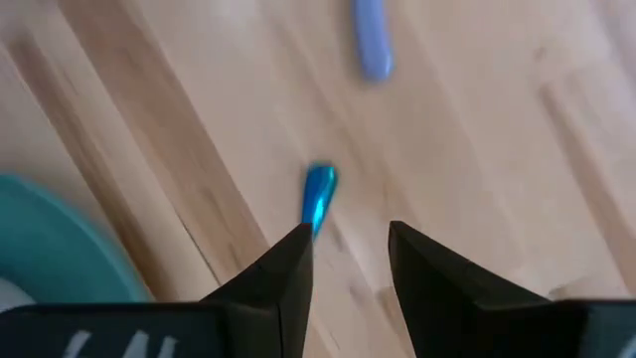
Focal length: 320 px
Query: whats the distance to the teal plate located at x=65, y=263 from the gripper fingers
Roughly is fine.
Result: 0.20 m in a straight line.
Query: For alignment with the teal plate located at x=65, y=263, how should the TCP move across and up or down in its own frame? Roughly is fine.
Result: Move 0.17 m left and 0.06 m down.
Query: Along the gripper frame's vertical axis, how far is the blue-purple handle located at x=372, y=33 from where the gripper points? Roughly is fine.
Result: Looks like 0.07 m up.
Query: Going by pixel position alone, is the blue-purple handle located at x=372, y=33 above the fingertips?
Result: Yes.
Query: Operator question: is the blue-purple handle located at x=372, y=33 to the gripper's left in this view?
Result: no
